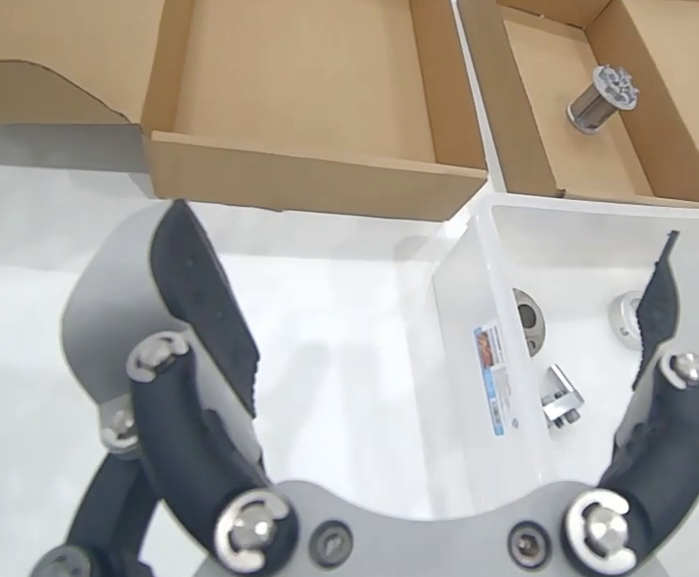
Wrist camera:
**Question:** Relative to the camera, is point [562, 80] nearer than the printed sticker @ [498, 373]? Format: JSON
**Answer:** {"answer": false}

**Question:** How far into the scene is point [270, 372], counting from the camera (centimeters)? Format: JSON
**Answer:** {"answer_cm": 30.3}

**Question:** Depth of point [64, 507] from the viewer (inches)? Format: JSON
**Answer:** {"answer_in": 10.1}

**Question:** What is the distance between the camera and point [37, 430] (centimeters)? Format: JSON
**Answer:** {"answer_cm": 26.3}

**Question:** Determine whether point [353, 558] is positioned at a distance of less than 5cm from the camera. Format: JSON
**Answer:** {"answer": false}

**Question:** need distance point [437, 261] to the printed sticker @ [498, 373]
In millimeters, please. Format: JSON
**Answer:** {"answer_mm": 117}

